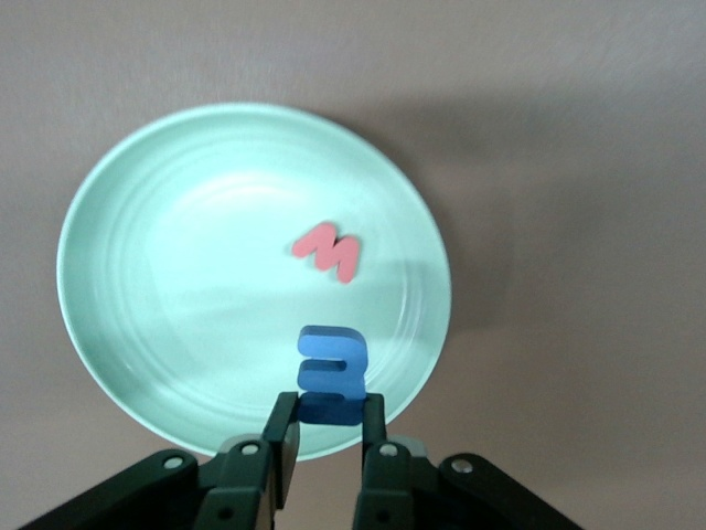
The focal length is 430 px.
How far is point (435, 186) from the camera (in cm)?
22.6
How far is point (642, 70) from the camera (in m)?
0.209
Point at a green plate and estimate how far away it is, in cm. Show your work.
Position in the image: (188, 298)
Edges: (60, 307), (439, 237)
Apparent size = √((439 − 60)² + (307 − 237)²) = 385 px
True size ≈ 19.3 cm
Distance from the camera = focal length × true size / apparent size = 430 × 19.3 / 385 = 21.6 cm
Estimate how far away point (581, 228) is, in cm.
23.5
